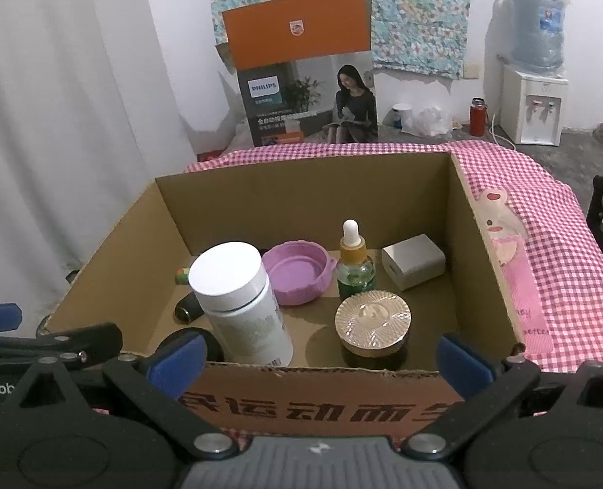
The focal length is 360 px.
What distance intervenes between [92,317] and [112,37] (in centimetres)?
140.7

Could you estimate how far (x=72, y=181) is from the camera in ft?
3.690

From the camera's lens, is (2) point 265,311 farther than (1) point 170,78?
No

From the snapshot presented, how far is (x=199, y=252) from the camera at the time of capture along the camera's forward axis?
16.75 inches

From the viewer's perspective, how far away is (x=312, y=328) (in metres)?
0.319

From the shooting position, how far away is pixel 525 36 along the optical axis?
47.87 inches

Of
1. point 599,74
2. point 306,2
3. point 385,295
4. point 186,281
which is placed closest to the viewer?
point 385,295

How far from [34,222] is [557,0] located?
225.2 centimetres

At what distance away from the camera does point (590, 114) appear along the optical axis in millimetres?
1438

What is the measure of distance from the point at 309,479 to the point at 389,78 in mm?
1896

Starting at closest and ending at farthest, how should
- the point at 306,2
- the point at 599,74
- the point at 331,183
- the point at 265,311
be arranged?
the point at 265,311
the point at 331,183
the point at 306,2
the point at 599,74

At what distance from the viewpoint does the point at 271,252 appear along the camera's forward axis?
1.220 ft

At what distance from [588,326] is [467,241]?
0.520ft

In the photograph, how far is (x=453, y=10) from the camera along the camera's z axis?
53.81 inches

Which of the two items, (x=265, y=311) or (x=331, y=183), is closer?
(x=265, y=311)

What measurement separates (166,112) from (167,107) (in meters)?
0.021

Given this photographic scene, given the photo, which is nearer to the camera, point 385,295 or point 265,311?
point 265,311

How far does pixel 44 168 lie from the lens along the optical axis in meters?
0.996

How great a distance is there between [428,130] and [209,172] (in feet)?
4.984

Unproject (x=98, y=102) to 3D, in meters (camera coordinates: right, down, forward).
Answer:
(-0.795, -0.549, 1.175)

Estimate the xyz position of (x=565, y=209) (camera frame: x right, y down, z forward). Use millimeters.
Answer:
(347, -48, 386)

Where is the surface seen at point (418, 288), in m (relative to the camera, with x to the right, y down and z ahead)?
(0.111, 0.042, 0.333)

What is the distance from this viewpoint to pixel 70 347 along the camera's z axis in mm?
137
